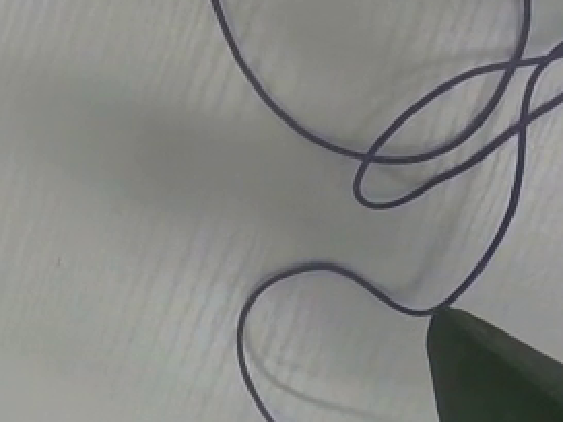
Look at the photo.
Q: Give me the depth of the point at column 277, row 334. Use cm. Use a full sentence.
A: The camera sees the point at column 277, row 334 at a depth of 24.9 cm.
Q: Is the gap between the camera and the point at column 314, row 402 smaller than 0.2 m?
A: no
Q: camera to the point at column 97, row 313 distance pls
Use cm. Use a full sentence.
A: The camera sees the point at column 97, row 313 at a depth of 25.0 cm.
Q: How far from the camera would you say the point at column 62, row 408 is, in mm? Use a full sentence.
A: The point at column 62, row 408 is at a depth of 257 mm.
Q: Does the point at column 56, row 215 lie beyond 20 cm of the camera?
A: yes
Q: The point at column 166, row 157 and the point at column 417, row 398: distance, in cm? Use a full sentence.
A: The distance of the point at column 166, row 157 from the point at column 417, row 398 is about 10.7 cm.
